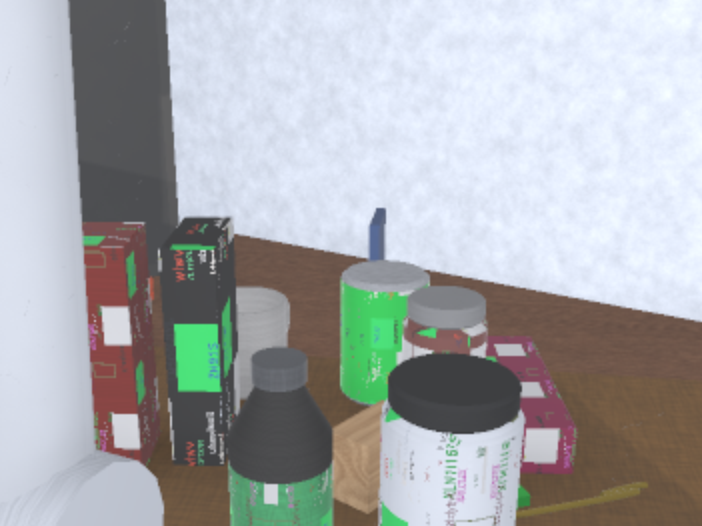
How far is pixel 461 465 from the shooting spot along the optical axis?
0.417 metres

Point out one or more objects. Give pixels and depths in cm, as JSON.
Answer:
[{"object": "bottle", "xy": [281, 493], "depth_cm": 45.8}, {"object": "box", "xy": [201, 337], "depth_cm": 60.9}, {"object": "can", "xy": [375, 325], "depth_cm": 71.1}]

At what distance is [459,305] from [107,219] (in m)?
0.310

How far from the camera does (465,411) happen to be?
0.412 metres

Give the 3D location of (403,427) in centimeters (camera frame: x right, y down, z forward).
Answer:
(2.6, 8.1, 42.8)

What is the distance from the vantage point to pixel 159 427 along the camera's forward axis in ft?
2.230

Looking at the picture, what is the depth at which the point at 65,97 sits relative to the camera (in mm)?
347

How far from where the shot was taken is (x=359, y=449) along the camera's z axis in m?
0.576

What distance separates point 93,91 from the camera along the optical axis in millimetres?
702

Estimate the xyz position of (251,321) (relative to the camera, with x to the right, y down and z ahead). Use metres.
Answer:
(-0.084, 0.049, 0.727)

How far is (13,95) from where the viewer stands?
1.066 ft

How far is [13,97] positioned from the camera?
32.5cm
